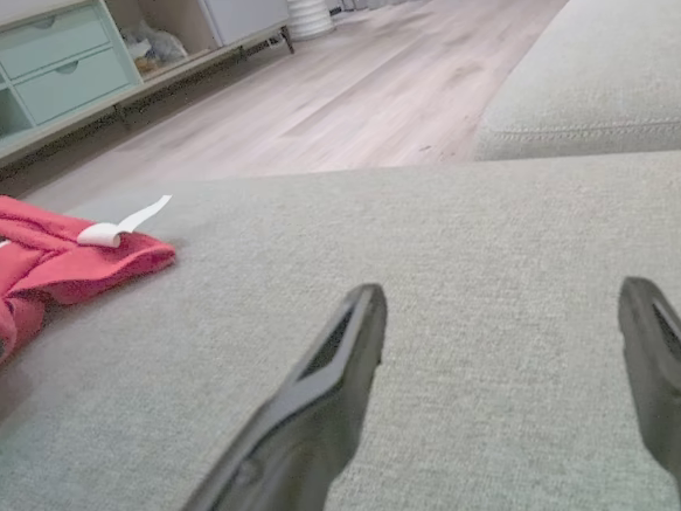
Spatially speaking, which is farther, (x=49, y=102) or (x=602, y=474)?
(x=49, y=102)

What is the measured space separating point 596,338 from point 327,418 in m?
0.141

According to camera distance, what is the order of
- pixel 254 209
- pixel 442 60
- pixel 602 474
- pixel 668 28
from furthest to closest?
1. pixel 442 60
2. pixel 668 28
3. pixel 254 209
4. pixel 602 474

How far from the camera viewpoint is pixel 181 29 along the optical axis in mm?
2807

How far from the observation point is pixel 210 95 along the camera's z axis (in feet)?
8.995

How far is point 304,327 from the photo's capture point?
26.6 centimetres

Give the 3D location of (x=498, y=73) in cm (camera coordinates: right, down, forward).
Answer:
(51.6, -61.2, 187.1)

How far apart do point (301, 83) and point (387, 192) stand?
7.297ft

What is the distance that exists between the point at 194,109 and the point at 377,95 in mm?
918

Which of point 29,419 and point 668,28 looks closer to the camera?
point 29,419

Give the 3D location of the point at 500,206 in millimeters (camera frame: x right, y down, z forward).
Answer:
(87, -27, 311)

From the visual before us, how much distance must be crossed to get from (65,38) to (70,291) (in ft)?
7.328

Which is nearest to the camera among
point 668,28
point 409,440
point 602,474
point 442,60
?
point 602,474

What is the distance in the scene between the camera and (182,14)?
9.032ft

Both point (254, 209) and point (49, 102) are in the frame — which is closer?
point (254, 209)

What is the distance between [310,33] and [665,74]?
10.140 feet

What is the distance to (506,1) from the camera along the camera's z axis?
9.505 ft

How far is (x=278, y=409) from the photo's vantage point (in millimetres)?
86

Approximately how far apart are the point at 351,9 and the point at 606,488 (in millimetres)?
4184

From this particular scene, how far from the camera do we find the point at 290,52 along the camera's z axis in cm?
317.9

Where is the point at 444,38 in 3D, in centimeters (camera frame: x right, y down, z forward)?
(45.0, -96.2, 252.7)

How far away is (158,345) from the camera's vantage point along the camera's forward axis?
300 millimetres

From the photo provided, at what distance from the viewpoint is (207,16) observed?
8.851ft
